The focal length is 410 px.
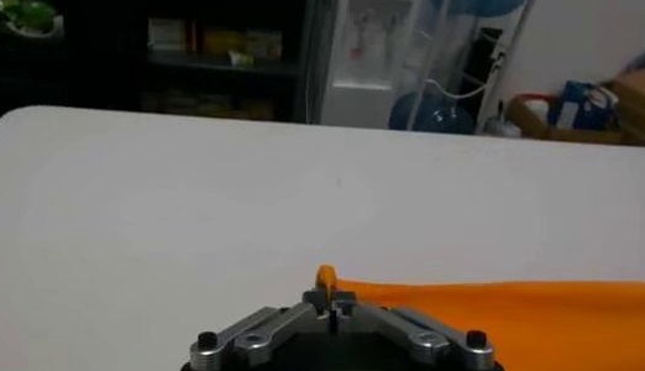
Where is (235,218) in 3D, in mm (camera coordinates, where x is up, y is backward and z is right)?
(-27, -330, -72)

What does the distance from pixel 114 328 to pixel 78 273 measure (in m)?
0.054

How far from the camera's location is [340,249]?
1.053 feet

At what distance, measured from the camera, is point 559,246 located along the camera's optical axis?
369 millimetres

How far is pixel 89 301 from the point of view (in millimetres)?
244

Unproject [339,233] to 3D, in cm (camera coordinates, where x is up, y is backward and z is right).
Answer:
(-3.9, -33.7, 1.3)

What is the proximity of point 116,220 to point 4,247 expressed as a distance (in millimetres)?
73

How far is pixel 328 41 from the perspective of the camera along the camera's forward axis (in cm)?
148.7

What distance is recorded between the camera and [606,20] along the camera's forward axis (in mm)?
2047

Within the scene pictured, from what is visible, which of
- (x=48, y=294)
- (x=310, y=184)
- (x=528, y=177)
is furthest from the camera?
(x=528, y=177)

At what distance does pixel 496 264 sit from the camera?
0.336 meters

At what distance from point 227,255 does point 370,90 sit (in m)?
1.388

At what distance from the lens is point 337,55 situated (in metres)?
1.499

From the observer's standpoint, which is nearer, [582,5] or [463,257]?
[463,257]

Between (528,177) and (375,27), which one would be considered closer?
(528,177)

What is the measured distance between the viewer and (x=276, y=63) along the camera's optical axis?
1.634 metres

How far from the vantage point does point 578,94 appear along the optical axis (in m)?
2.078

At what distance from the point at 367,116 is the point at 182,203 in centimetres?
138.2

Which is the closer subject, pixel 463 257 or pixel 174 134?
pixel 463 257

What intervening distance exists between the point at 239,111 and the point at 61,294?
1.609m

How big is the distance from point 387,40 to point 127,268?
1.431m

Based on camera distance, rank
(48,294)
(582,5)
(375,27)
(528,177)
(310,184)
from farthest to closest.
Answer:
1. (582,5)
2. (375,27)
3. (528,177)
4. (310,184)
5. (48,294)

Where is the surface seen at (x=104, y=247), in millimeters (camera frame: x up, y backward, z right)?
(-44, -281, -155)
